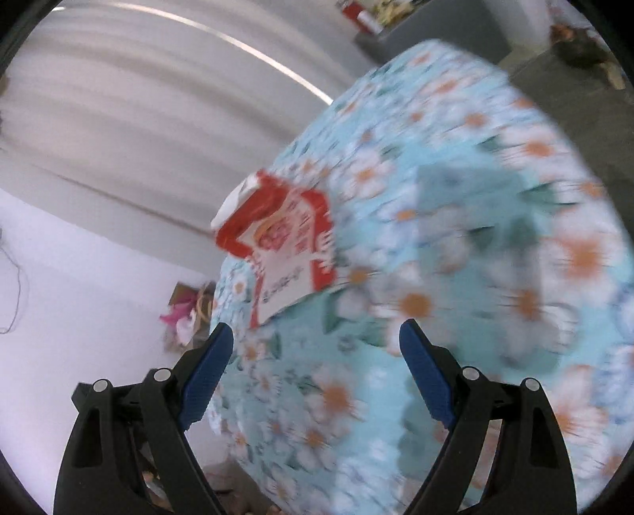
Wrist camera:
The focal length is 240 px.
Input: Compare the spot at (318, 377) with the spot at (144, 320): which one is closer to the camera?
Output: The spot at (318, 377).
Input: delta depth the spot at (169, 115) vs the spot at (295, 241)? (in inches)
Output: 21.4 inches.
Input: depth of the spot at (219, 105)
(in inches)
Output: 35.0 inches.
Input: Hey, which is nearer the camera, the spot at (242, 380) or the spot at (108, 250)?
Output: The spot at (242, 380).
